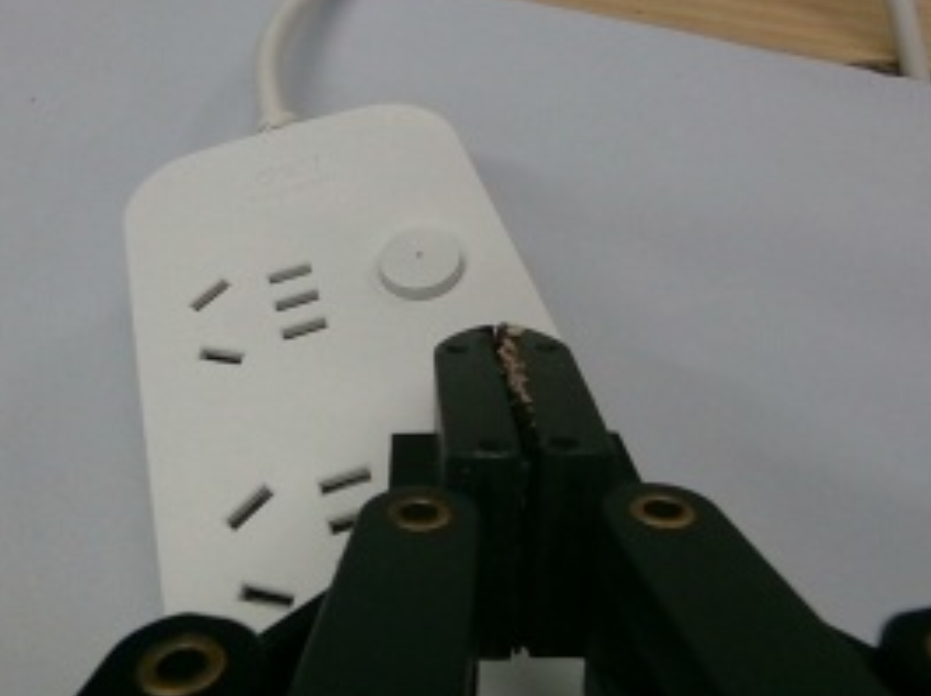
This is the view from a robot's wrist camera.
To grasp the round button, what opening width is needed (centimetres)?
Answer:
A gripper closing on the round button needs an opening of about 1.4cm.
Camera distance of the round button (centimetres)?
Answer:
The round button has a depth from the camera of 13.0cm.
